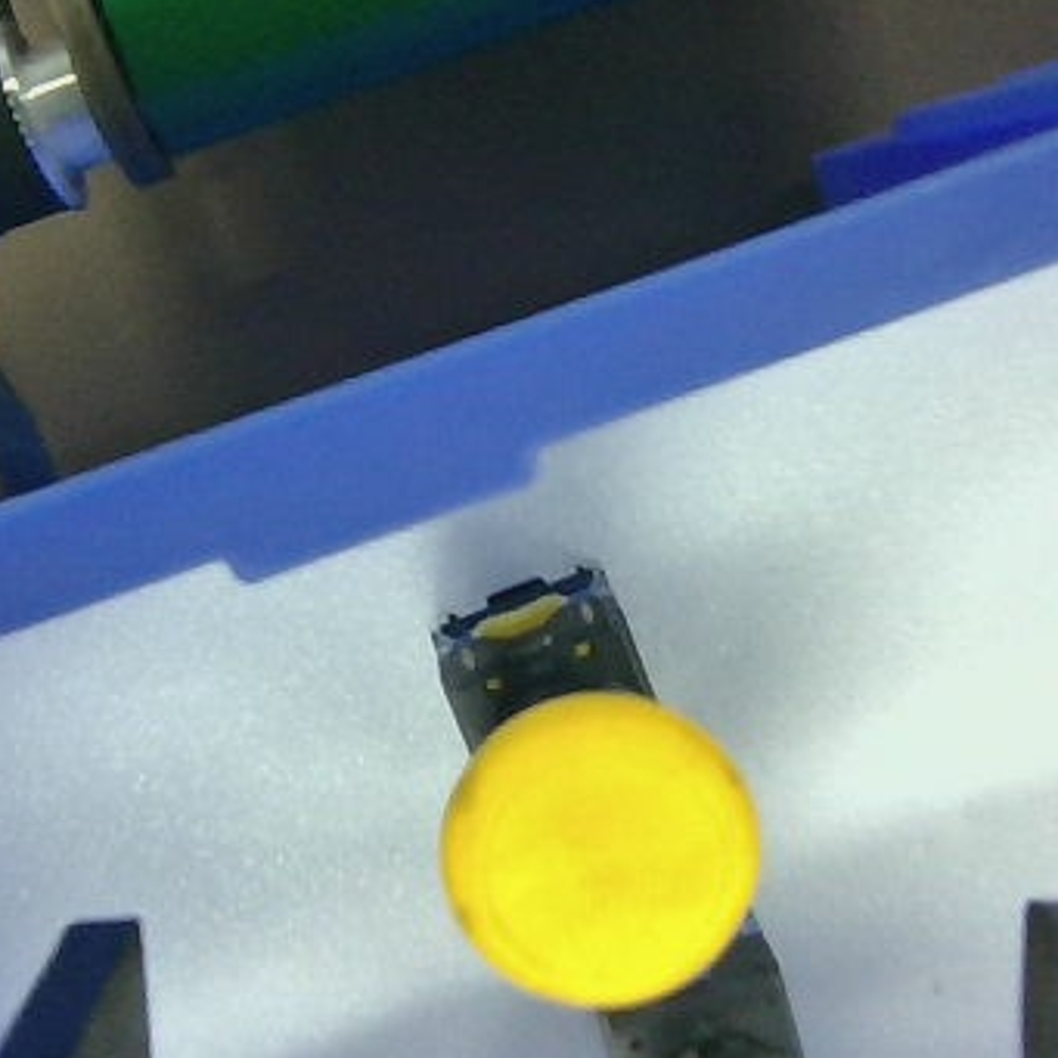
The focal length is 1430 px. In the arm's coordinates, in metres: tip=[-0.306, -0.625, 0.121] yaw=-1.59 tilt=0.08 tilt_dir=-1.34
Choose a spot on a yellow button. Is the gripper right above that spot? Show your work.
Yellow button: at (600, 839)
Going straight down, the gripper lands at: (567, 922)
Gap right in the picture: about 0.005 m
Gap up in the picture: about 0.009 m
Picture right, in the arm's axes = (cos(yaw), sin(yaw)) = (cos(-1.59), sin(-1.59)) = (-0.019, -1.000)
Picture up, in the arm's axes = (-sin(yaw), cos(yaw)) = (1.000, -0.019)
Move = gap right * picture right + gap up * picture up = 0.005 * (-0.019, -1.000) + 0.009 * (1.000, -0.019) = (0.009, -0.005) m
Target = tip + move = (-0.306, -0.625) + (0.009, -0.005) = (-0.297, -0.630) m
Length of the move = sqrt(0.009^2 + (-0.005)^2) = 0.010 m
Lined up (within 0.02 m)? 0.010 < 0.02, so yes
